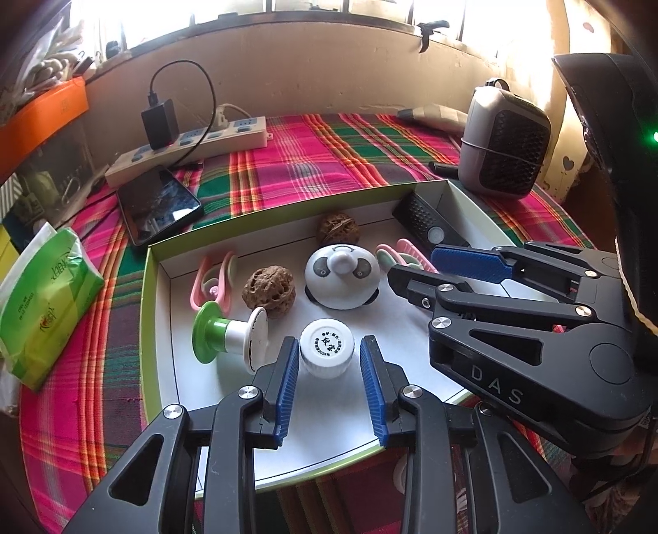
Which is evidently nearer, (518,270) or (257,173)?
(518,270)

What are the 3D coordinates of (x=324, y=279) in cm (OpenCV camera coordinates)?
(-0.2, 0.0, 14.6)

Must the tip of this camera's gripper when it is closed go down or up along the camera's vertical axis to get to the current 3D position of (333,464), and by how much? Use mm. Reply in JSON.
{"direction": "down", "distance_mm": 32}

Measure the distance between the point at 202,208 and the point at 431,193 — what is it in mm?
204

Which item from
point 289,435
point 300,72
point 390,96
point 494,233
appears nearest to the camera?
point 289,435

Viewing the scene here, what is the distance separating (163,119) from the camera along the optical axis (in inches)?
9.16

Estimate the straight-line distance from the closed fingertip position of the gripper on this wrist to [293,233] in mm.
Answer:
84

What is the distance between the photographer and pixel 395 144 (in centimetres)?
32.1

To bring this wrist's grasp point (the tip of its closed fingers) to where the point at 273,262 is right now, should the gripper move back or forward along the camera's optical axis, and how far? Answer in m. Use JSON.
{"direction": "forward", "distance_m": 0.041}

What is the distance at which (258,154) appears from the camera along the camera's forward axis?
278 millimetres

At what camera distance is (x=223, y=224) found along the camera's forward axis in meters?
0.148

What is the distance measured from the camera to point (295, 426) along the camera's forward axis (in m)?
0.110

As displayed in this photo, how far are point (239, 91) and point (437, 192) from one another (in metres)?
0.398

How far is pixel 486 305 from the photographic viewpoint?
80mm

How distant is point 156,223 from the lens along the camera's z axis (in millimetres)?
186

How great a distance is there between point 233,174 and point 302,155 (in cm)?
8.9

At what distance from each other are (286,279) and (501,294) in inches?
6.29

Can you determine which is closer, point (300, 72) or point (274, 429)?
point (274, 429)

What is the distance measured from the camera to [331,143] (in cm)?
30.8

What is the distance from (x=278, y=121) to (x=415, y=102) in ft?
1.019

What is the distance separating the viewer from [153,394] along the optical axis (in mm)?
87

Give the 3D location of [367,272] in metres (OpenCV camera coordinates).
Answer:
(0.023, -0.004, 0.147)

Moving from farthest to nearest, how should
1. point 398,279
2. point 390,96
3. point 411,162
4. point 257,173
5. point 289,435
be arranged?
point 390,96 → point 411,162 → point 257,173 → point 398,279 → point 289,435

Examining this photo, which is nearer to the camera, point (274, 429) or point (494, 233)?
point (274, 429)

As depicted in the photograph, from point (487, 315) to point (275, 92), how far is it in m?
0.488

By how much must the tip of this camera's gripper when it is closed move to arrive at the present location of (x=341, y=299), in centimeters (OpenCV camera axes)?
(0.7, -2.3, 1.5)

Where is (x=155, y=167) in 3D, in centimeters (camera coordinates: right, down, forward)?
(-22.8, -14.7, 25.3)
